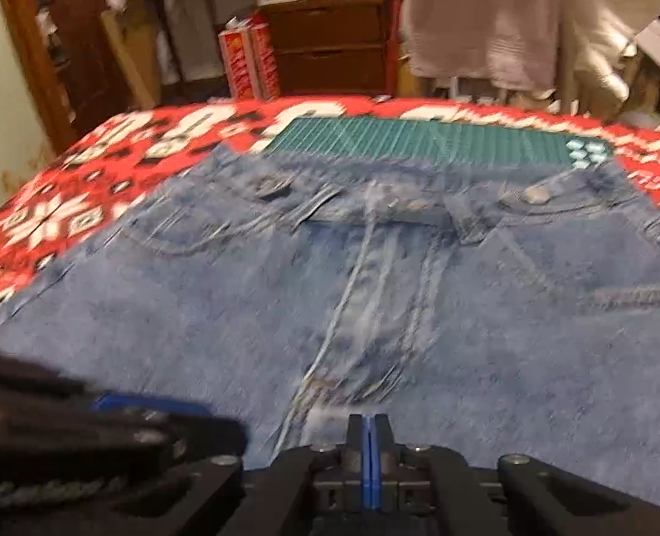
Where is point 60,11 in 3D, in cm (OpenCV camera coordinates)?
(-138.7, -134.5, 172.2)

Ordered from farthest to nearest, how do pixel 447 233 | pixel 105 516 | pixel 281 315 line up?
pixel 447 233
pixel 281 315
pixel 105 516

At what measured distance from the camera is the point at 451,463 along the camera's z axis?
8.9cm

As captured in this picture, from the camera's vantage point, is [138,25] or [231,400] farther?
[138,25]

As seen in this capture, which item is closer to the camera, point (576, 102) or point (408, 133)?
point (408, 133)

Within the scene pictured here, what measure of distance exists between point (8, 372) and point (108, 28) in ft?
8.86

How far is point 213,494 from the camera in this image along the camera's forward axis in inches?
2.80

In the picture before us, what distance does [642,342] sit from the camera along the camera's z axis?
0.548ft

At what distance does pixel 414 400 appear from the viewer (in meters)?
0.17

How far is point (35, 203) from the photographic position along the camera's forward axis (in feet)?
1.34

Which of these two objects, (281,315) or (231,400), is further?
(281,315)

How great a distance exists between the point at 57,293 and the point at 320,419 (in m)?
0.21

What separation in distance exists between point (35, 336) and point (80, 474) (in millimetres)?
215

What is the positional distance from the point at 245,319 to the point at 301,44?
168.4 cm

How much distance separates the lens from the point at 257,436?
0.17 m

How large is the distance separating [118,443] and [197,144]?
39.4cm

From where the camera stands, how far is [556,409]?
15.2cm

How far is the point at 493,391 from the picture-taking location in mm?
164

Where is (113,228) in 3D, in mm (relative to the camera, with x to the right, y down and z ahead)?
(-161, -32, 310)

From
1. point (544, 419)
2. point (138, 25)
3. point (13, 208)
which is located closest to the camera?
point (544, 419)

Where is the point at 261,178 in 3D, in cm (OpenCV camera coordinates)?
(-4.9, -6.4, 31.5)

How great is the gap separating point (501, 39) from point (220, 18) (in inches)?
71.12

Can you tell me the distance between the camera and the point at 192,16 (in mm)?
2053
